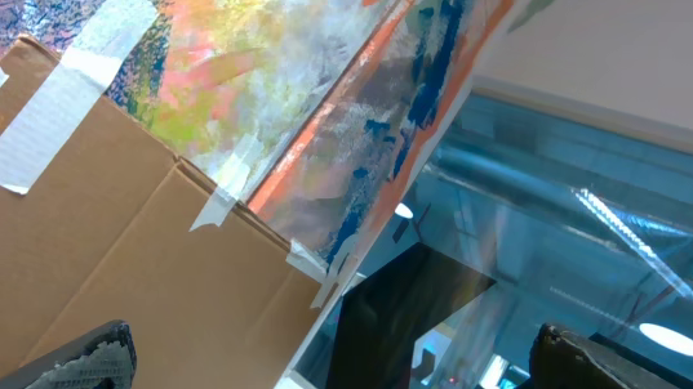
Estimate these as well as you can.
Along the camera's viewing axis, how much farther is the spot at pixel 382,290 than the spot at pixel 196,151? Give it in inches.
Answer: About 18.8 inches
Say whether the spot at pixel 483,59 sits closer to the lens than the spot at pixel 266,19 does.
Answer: Nope
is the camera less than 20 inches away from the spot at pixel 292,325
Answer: Nope
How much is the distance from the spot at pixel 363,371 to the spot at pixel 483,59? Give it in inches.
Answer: About 34.2 inches
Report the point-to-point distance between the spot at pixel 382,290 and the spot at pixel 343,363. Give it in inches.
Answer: About 7.7 inches
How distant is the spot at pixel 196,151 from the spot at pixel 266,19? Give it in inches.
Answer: About 7.9 inches
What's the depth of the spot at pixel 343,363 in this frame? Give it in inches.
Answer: About 38.6 inches
